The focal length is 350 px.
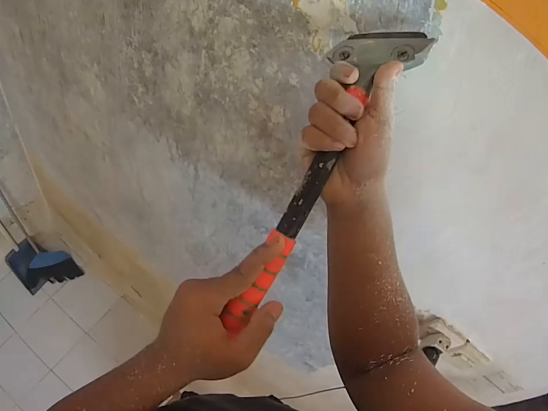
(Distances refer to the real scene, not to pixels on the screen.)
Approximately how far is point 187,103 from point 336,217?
32.0cm

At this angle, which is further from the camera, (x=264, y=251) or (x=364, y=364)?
(x=364, y=364)

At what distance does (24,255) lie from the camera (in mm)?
1589

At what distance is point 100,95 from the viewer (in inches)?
24.89

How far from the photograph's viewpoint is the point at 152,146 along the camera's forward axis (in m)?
0.650

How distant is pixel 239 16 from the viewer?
0.361 metres

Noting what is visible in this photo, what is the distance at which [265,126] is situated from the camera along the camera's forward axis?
46.5 cm

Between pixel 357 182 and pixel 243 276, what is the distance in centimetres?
12.0

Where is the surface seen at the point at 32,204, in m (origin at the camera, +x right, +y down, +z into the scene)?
(-1.250, 0.016, 1.538)

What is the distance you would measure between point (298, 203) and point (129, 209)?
2.559ft

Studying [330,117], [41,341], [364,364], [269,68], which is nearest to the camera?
[330,117]

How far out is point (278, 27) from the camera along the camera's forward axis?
349 mm

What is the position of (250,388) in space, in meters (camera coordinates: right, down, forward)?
(-0.068, 0.812, 1.419)

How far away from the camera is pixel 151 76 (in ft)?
1.689

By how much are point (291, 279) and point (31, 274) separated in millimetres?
1611

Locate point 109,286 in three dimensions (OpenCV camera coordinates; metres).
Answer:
(-0.890, 0.463, 1.765)

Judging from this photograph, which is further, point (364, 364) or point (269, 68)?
point (269, 68)

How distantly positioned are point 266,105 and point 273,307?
0.264 meters

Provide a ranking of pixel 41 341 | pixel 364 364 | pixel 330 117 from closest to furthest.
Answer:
pixel 330 117
pixel 364 364
pixel 41 341

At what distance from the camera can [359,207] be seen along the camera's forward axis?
30.4cm

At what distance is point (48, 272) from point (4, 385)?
716 millimetres

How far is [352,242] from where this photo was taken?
322 millimetres
